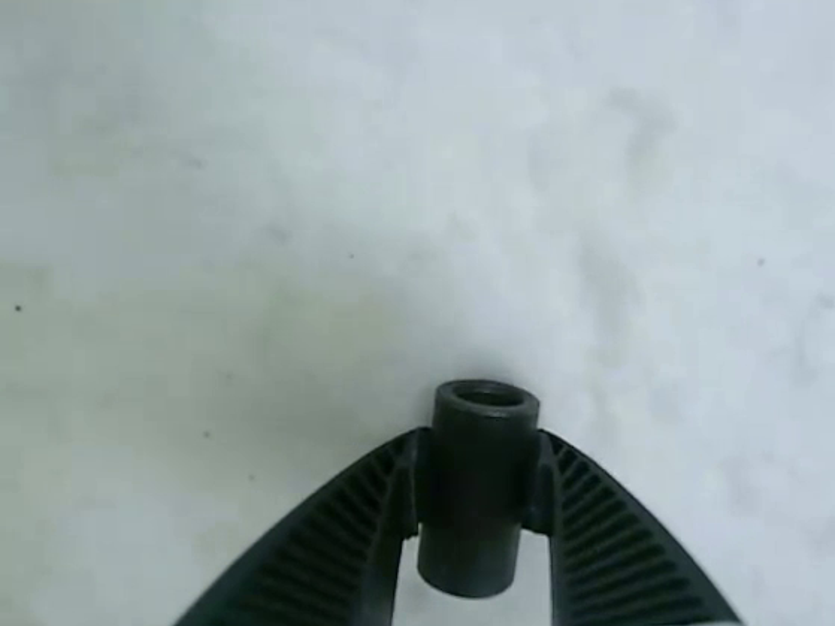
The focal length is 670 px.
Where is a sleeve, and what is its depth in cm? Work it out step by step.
Location: (475, 514)
Edges: (485, 380), (485, 596)
Size in pixels = 596 - 380 = 216 px
Real size ≈ 4.0 cm
Depth = focal length · real size / size in pixels = 670 · 4.0 / 216 = 12.4 cm
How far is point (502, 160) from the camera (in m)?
0.103
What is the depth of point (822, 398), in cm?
11.8
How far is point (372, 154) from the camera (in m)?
0.104
